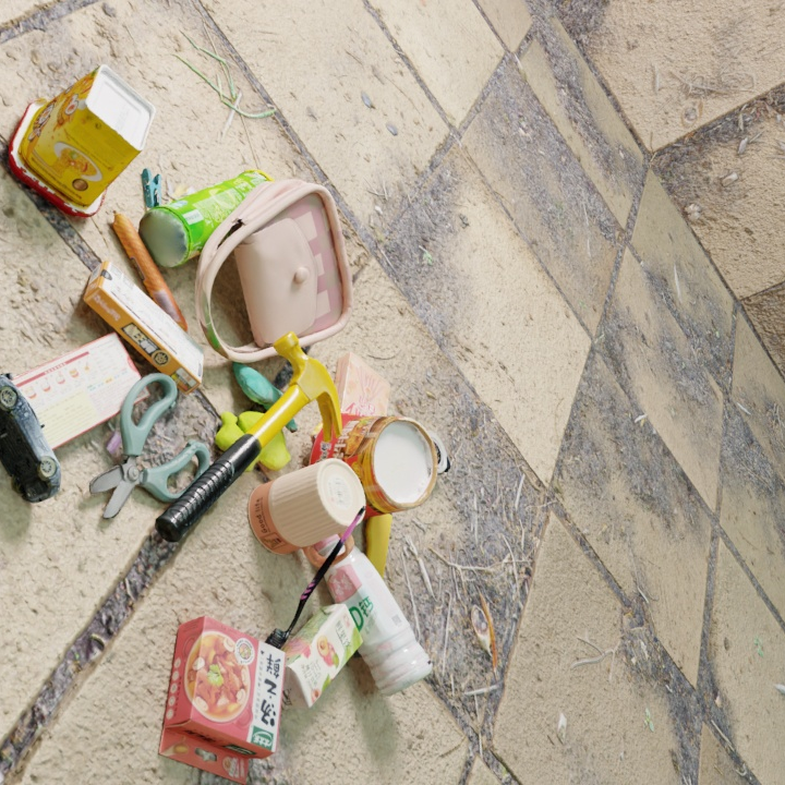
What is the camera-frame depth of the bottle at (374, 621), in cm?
114.3
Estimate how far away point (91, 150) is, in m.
0.992
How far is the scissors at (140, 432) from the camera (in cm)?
100.7
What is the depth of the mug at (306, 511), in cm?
110.6
